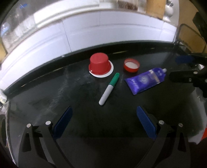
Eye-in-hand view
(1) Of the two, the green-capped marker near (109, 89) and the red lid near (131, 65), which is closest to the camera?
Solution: green-capped marker
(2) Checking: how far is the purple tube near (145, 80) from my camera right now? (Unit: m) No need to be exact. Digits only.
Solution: 0.20
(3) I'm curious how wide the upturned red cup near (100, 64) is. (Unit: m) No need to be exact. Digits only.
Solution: 0.05
